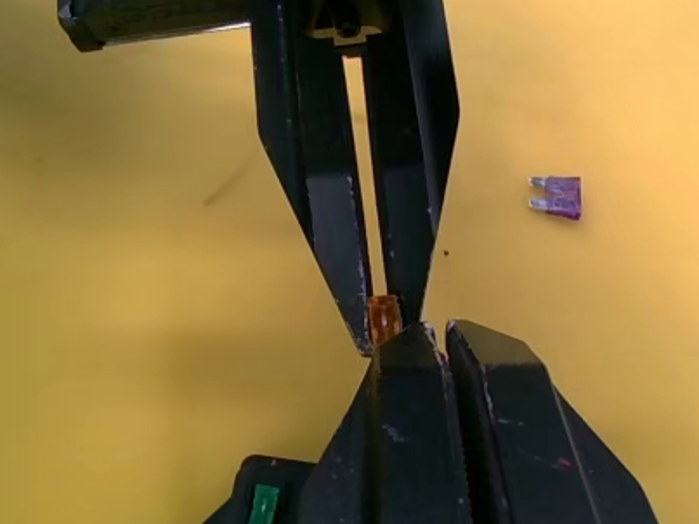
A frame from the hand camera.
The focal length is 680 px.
**Question:** Given the spot at pixel column 378, row 26 and the purple fuse at column 559, row 195, return the one closer to the camera.
(a) the spot at pixel column 378, row 26
(b) the purple fuse at column 559, row 195
**Answer:** a

**Question:** Given the spot at pixel column 333, row 238 and the spot at pixel column 477, row 431, return the one closer to the camera.
(a) the spot at pixel column 333, row 238
(b) the spot at pixel column 477, row 431
**Answer:** b

**Question:** Given the spot at pixel column 545, row 512 and the spot at pixel column 300, row 52, return the one closer to the camera.
(a) the spot at pixel column 300, row 52
(b) the spot at pixel column 545, row 512
**Answer:** b

